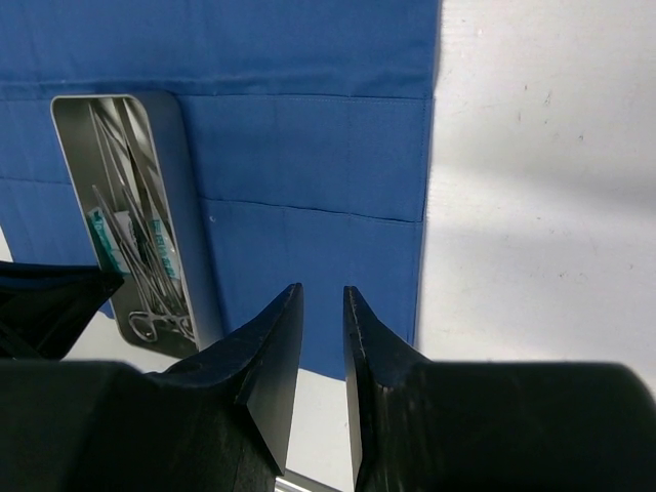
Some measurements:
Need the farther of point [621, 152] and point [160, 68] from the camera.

point [160, 68]

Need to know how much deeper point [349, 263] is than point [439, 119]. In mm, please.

54 millimetres

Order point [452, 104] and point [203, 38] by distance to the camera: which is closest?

point [452, 104]

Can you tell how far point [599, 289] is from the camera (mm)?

204 millimetres

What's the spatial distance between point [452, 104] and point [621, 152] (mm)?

78 millimetres

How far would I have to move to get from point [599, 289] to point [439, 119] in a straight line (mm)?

119 millimetres

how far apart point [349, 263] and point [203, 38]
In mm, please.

159 millimetres

